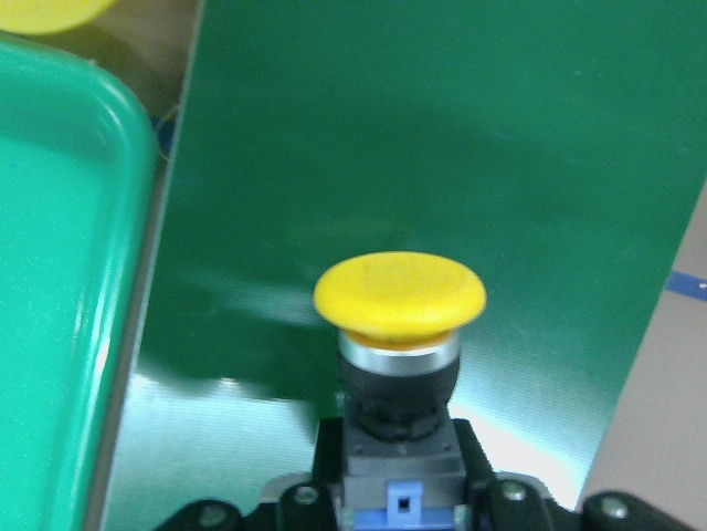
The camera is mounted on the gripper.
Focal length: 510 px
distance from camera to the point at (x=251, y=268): 13.9 centimeters
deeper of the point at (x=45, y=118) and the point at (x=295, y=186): the point at (x=45, y=118)
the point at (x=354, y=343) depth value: 12.2 centimeters
